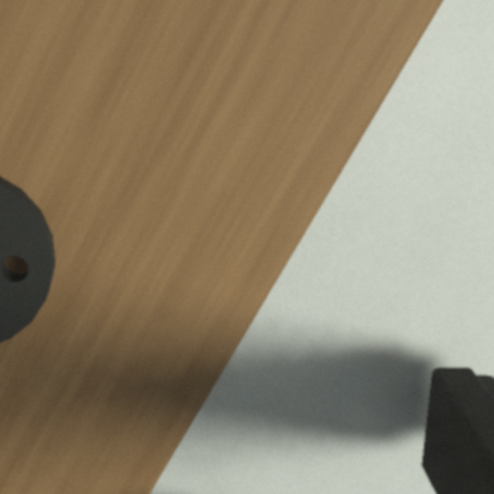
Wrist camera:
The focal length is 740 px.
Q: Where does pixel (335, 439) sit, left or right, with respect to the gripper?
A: Right.
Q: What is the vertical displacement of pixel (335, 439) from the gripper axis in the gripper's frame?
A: Down by 0.008 meters.
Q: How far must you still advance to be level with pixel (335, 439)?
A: About 0.005 meters.
